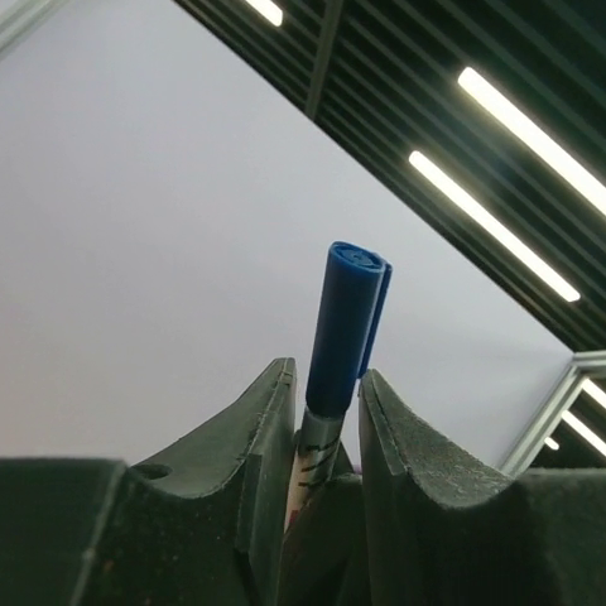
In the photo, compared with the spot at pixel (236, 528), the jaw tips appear higher.
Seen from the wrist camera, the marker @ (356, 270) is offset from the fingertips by 0.006 m right.
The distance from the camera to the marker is 0.103 m.
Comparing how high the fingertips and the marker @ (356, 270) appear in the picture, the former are lower.
